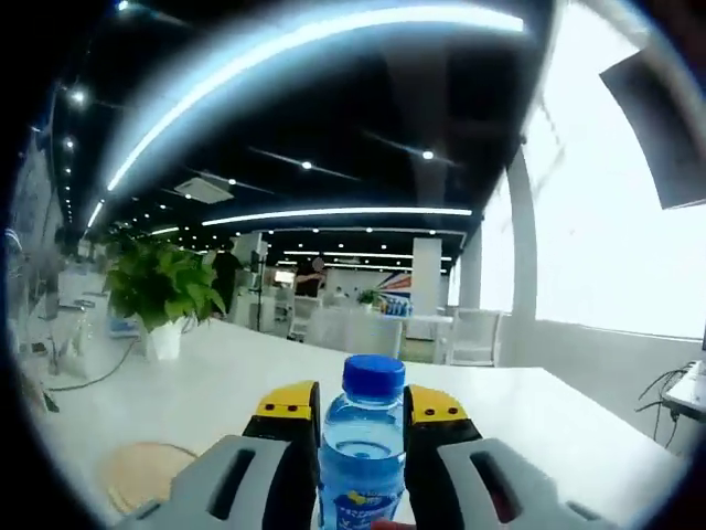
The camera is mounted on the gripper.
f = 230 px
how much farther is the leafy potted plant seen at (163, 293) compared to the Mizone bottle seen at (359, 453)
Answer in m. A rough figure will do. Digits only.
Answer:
0.3
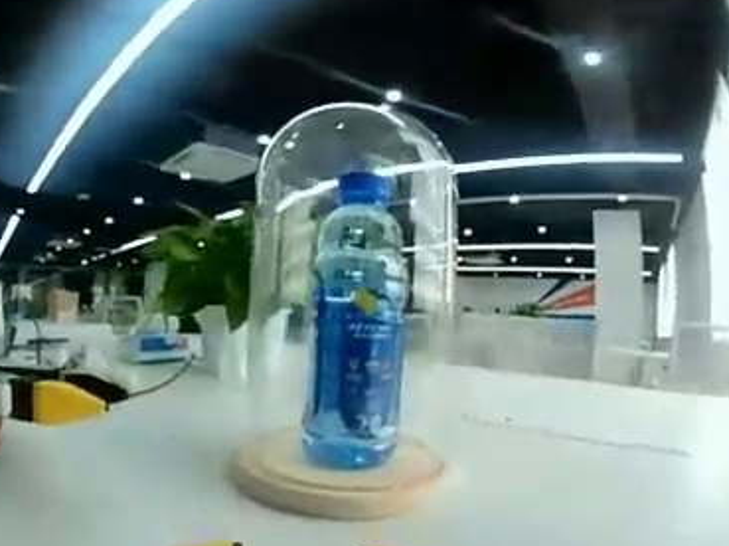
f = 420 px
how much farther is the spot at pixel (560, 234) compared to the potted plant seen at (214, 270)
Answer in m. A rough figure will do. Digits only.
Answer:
4.4
